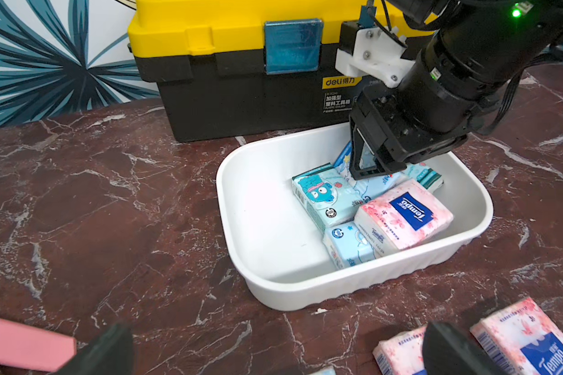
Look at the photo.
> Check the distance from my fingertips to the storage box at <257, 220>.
Close to 248 millimeters.
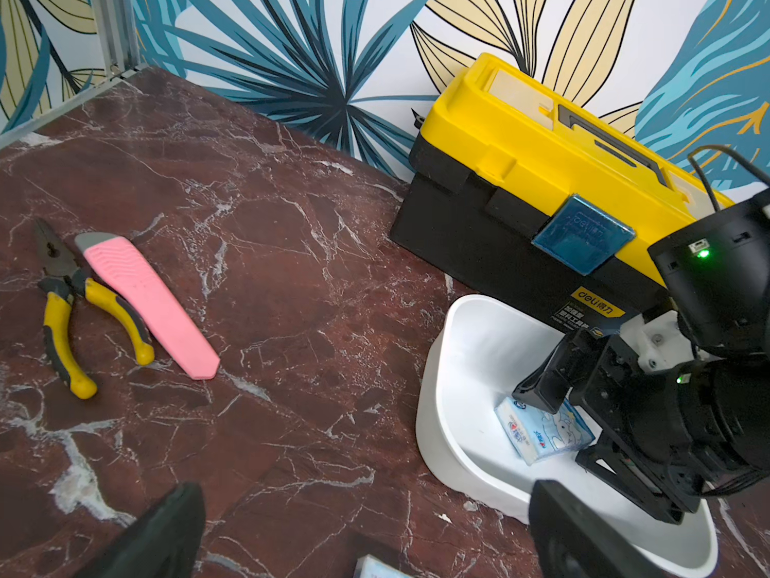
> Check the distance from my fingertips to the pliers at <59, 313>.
Close to 269 millimeters.
